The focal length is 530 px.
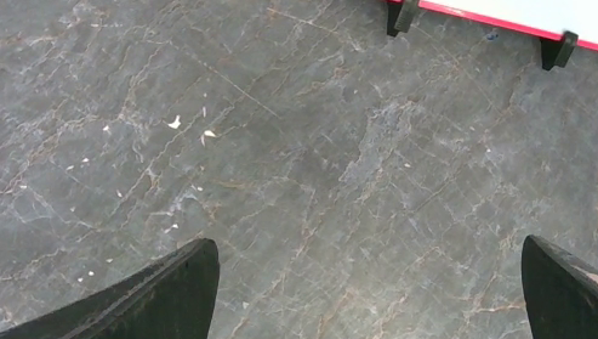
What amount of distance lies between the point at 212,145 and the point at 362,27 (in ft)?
0.539

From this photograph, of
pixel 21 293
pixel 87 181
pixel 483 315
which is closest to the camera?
pixel 21 293

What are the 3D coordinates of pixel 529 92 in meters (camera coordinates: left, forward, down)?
(-0.217, 0.470, -0.072)

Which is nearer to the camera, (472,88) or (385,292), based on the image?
(385,292)

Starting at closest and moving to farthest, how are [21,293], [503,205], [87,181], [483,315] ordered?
[21,293]
[87,181]
[483,315]
[503,205]

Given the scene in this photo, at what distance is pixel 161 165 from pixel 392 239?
0.183 m

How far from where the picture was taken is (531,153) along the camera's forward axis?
1.495 feet

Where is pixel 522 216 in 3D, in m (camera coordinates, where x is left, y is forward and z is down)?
(-0.197, 0.439, 0.042)

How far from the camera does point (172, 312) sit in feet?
0.388

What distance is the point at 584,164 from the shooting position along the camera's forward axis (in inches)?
18.27

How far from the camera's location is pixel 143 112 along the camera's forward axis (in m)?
0.402

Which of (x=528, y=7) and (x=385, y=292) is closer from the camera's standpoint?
(x=385, y=292)

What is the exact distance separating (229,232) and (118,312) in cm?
29.7

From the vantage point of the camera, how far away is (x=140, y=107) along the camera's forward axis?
402mm

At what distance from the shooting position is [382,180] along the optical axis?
0.423 metres

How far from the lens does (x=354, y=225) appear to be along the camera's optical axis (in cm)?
41.0

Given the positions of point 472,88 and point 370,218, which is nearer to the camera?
point 370,218

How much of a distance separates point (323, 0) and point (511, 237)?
259 millimetres

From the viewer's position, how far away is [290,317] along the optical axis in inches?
15.17

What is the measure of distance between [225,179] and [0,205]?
0.144m

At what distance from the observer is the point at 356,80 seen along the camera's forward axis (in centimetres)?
43.9

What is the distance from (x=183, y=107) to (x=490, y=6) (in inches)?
10.46

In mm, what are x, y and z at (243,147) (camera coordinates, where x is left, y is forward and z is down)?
(41, 409, -16)
